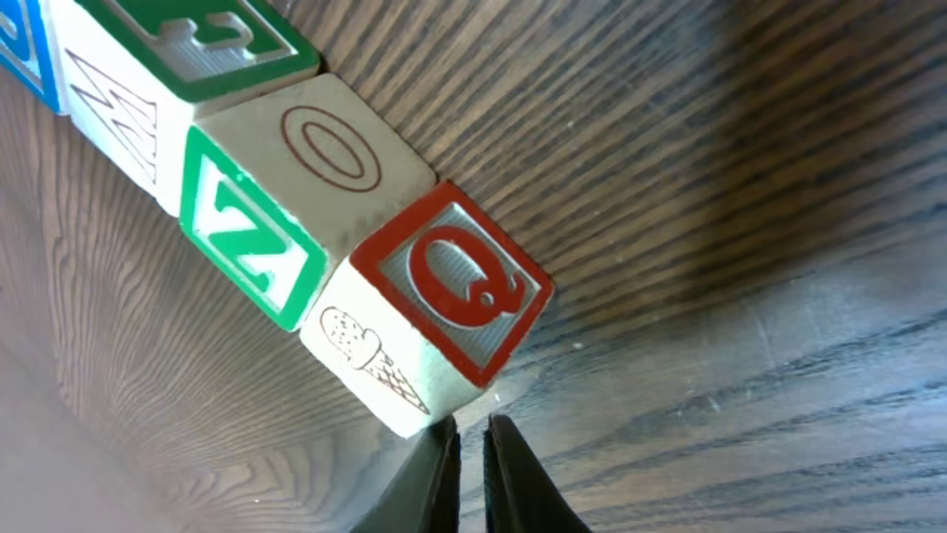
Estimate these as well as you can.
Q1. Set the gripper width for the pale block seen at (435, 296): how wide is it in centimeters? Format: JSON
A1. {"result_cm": 4.1}

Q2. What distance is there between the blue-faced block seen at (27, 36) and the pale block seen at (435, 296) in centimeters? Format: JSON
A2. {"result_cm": 8.3}

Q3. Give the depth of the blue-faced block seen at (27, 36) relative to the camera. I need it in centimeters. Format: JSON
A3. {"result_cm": 8.2}

